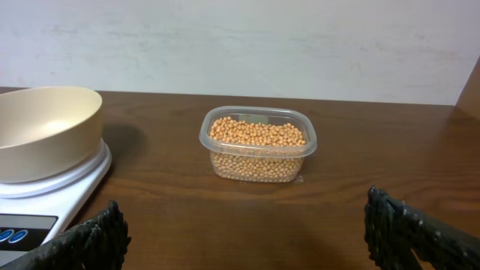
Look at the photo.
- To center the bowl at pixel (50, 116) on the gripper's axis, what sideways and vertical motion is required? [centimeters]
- 28.6 cm to the left; 5.7 cm down
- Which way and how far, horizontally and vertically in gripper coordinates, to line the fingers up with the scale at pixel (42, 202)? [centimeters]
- 22.5 cm to the left; 11.6 cm down
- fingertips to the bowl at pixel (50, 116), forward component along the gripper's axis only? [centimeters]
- roughly 27.0 cm
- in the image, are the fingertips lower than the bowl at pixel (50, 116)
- yes
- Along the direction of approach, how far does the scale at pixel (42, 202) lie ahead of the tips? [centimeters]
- roughly 14.5 cm
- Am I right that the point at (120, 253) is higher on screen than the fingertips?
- no
